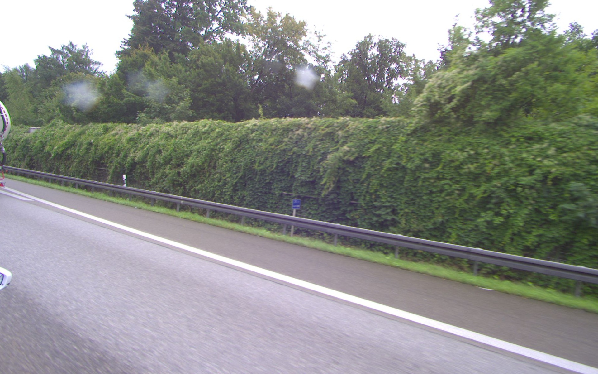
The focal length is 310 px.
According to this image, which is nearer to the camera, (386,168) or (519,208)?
(519,208)

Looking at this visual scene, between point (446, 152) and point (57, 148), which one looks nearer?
point (446, 152)

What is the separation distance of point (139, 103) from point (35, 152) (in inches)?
426

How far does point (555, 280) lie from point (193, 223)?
37.0ft

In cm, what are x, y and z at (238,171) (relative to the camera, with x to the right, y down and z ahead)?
(-283, -106, 1400)

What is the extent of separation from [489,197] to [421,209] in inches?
76.6

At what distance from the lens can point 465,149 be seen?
369 inches

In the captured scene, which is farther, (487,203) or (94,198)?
(94,198)

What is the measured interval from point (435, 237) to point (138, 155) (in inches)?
633

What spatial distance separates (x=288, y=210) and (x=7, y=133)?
1033 centimetres

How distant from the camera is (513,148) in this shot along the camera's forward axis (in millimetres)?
8830

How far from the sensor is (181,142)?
52.2 feet

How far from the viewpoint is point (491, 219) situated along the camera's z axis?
8671 mm

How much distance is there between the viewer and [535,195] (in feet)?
27.3

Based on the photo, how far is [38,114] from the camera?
32160 mm

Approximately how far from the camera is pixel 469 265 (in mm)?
9440

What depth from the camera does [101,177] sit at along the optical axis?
69.8 ft

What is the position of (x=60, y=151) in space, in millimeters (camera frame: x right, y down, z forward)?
(-17457, -3076, 22341)

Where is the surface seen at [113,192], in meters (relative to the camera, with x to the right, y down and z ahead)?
(-12.29, -0.17, 20.21)

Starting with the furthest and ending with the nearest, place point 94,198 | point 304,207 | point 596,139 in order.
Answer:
point 94,198 > point 304,207 > point 596,139

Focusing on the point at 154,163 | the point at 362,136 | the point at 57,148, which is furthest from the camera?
the point at 57,148

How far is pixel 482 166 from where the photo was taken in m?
9.09

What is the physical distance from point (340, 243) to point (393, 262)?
3.45 meters
